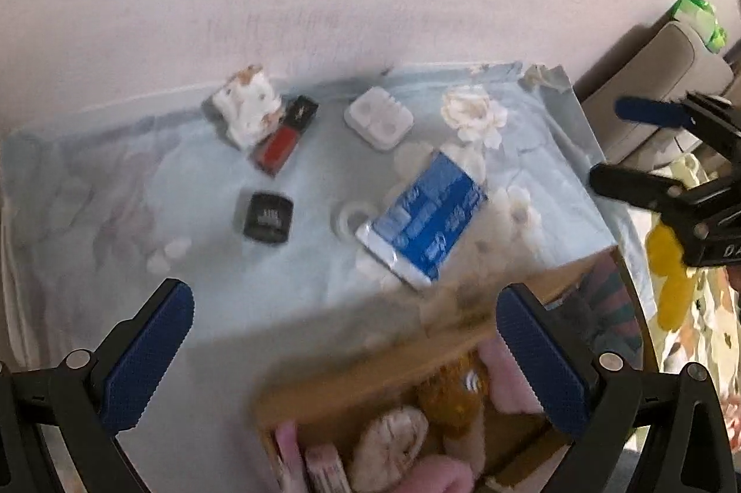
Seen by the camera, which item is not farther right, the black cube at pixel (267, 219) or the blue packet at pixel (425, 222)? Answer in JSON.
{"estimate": "the black cube"}

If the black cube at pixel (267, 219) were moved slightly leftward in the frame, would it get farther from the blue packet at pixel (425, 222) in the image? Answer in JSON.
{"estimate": "yes"}

